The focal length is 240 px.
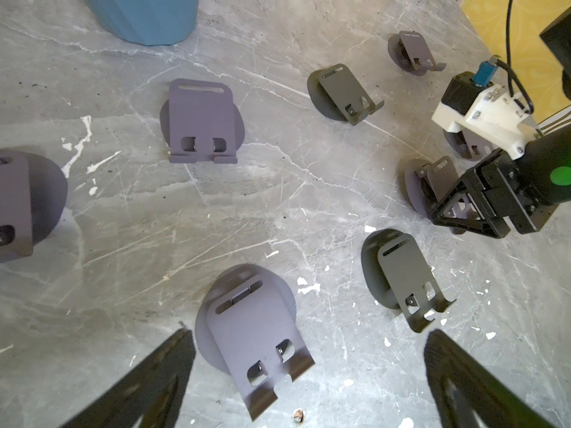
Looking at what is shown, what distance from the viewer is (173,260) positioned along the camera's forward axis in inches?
8.56

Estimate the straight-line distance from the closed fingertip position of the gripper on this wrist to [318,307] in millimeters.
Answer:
145

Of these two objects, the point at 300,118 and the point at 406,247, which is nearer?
the point at 406,247

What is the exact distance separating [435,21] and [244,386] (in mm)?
670

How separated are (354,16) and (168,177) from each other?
404 mm

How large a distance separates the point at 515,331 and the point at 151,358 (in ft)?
1.312

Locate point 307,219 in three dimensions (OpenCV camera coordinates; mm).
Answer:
(25, 5, 259)

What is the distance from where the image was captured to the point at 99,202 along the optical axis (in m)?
0.218

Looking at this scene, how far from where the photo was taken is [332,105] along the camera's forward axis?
31.8 centimetres

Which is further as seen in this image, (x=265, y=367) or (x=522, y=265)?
(x=522, y=265)

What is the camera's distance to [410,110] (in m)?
0.359

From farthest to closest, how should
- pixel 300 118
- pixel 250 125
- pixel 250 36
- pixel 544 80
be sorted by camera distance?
pixel 544 80 → pixel 250 36 → pixel 300 118 → pixel 250 125

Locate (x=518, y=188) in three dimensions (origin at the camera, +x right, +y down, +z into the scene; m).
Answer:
(0.195, -0.020, 0.183)

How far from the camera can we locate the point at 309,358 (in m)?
0.198

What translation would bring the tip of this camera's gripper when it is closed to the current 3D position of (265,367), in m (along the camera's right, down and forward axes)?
(-0.023, 0.065, 0.098)

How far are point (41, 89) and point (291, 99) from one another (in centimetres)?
24.2

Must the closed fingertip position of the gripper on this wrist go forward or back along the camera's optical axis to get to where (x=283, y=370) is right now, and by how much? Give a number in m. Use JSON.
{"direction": "forward", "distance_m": 0.100}

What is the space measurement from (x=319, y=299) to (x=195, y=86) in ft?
0.758

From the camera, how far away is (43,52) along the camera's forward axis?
245 mm

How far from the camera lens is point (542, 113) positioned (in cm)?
47.0

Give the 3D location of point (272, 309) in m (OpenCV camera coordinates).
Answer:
(-0.010, 0.075, 0.205)

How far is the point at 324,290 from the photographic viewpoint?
0.241 metres

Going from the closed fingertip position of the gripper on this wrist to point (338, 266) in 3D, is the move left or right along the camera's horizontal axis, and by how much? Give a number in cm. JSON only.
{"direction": "right", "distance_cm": 4.9}

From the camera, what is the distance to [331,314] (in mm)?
235

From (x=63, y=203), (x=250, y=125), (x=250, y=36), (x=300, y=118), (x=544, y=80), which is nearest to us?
(x=63, y=203)

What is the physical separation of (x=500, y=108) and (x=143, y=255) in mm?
331

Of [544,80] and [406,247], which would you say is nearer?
[406,247]
